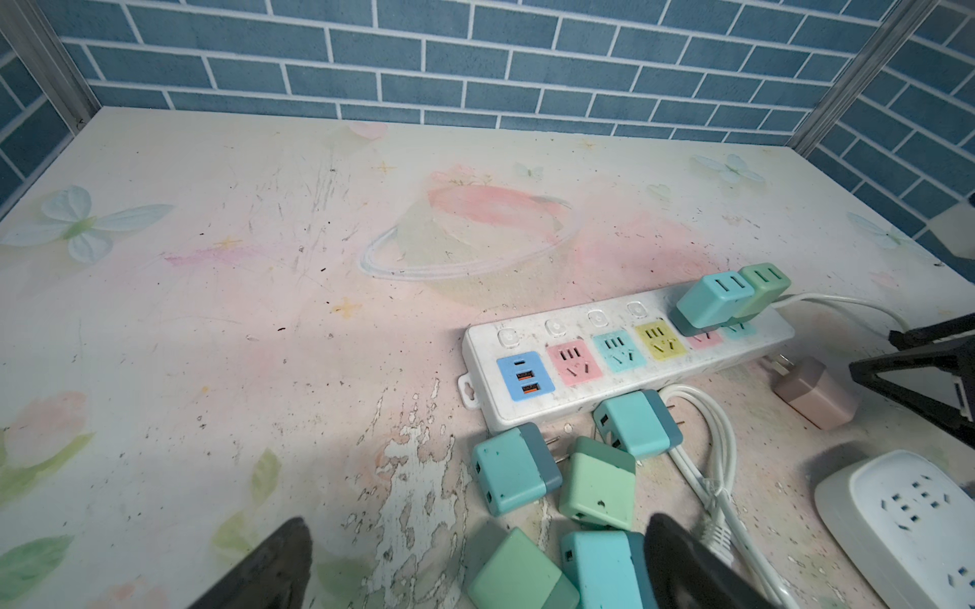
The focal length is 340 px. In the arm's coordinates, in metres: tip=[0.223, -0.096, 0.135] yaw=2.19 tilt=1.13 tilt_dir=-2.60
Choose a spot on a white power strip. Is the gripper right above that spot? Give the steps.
White power strip: at (550, 362)
Spot straight below the gripper: (434, 577)
Error right in the picture ≈ 0.077 m
Error up in the picture ≈ 0.124 m
Picture right, in the arm's axes = (cos(yaw), sin(yaw)) = (cos(2.19), sin(2.19)) = (-0.580, 0.814)
Picture up, in the arm's axes = (-sin(yaw), cos(yaw)) = (-0.814, -0.580)
Move = error right × picture right + error up × picture up = 0.077 × (-0.580, 0.814) + 0.124 × (-0.814, -0.580) = (-0.146, -0.009) m
Target = tip + move = (0.223, -0.096) + (-0.146, -0.009) = (0.077, -0.105) m
Length of the move = √((-0.146)² + (-0.009)²) = 0.146 m
Lined up (within 0.02 m)? 0.146 ≥ 0.02, so no
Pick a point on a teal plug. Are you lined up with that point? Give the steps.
Teal plug: at (635, 417)
Spot straight below the gripper: (434, 577)
Error right in the picture ≈ 0.137 m
Error up in the picture ≈ 0.088 m
Picture right, in the arm's axes = (cos(yaw), sin(yaw)) = (cos(2.19), sin(2.19)) = (-0.580, 0.814)
Picture up, in the arm's axes = (-sin(yaw), cos(yaw)) = (-0.814, -0.580)
Move = error right × picture right + error up × picture up = 0.137 × (-0.580, 0.814) + 0.088 × (-0.814, -0.580) = (-0.151, 0.060) m
Target = tip + move = (0.223, -0.096) + (-0.151, 0.060) = (0.072, -0.036) m
Length of the move = √((-0.151)² + 0.060²) = 0.162 m
Lined up (within 0.02 m)? 0.162 ≥ 0.02, so no
